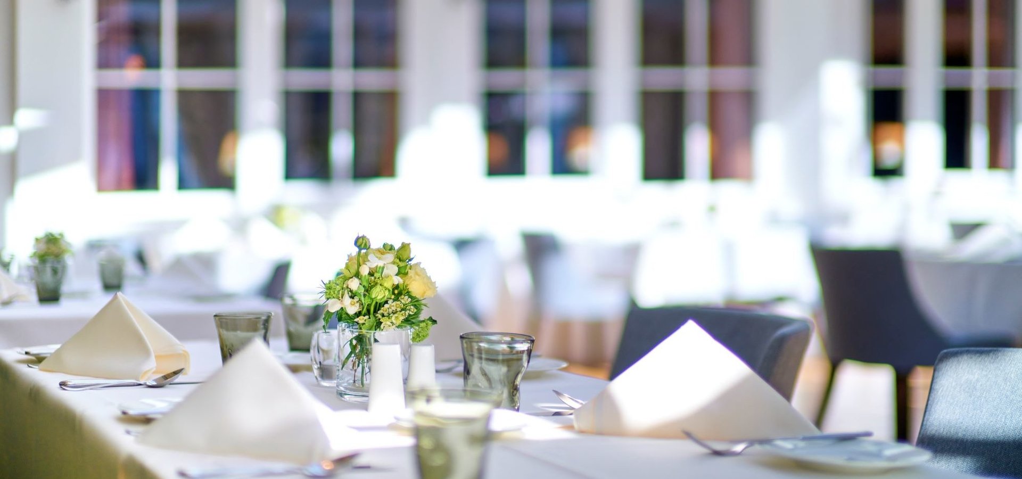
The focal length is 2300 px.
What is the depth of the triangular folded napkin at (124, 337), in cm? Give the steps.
Endpoints: (39, 364), (190, 363)
Real size ≈ 20.6 cm
Apparent size = sqrt((190 - 39)^2 + (364 - 363)^2) = 151 px
Depth = focal length * real size / apparent size = 2300 * 20.6 / 151 = 313.8 cm
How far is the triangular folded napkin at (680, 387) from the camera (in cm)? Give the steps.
Endpoints: (572, 424), (819, 431)
Real size ≈ 29.2 cm
Apparent size = sqrt((819 - 572)^2 + (431 - 424)^2) = 247 px
Depth = focal length * real size / apparent size = 2300 * 29.2 / 247 = 271.9 cm
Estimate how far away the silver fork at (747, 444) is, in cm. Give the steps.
Endpoints: (683, 435), (872, 435)
Real size ≈ 21.5 cm
Apparent size = 872 - 683 = 189 px
Depth = focal length * real size / apparent size = 2300 * 21.5 / 189 = 261.6 cm
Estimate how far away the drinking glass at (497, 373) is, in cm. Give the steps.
Endpoints: (503, 332), (504, 408)
Real size ≈ 9.4 cm
Apparent size = sqrt((504 - 503)^2 + (408 - 332)^2) = 76 px
Depth = focal length * real size / apparent size = 2300 * 9.4 / 76 = 284.5 cm
